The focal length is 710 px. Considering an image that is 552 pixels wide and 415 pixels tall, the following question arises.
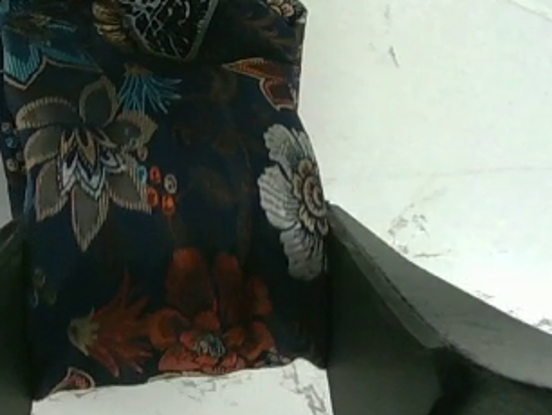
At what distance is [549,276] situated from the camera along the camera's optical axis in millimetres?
236

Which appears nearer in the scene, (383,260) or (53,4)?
(383,260)

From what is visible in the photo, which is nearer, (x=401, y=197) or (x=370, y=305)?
(x=370, y=305)

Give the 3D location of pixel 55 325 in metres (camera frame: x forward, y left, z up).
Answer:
(0.125, 0.039, -0.021)

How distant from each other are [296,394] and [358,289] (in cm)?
11.9

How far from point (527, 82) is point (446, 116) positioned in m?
0.026

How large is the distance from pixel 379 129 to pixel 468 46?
1.31 inches

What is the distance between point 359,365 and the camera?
11.6 cm

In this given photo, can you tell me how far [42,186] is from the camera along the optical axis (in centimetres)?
12.9

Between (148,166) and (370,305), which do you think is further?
(148,166)

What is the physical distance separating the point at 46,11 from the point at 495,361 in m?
0.118

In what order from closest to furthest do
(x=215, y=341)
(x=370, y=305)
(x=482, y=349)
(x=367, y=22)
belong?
(x=482, y=349) → (x=370, y=305) → (x=215, y=341) → (x=367, y=22)

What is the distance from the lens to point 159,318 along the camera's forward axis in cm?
13.0

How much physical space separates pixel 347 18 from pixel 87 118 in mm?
83

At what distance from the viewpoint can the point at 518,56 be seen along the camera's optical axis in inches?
8.10

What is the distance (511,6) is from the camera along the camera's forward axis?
0.199 meters

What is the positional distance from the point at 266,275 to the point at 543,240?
12.5 cm

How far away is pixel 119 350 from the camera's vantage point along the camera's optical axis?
0.128 meters

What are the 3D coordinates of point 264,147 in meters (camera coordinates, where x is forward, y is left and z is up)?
(0.144, 0.003, 0.012)

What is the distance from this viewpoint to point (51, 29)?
14.4cm

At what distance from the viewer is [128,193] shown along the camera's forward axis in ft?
0.434

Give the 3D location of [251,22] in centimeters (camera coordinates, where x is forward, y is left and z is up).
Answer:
(15.9, 0.6, 4.2)

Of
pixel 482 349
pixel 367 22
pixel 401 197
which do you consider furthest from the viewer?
pixel 401 197
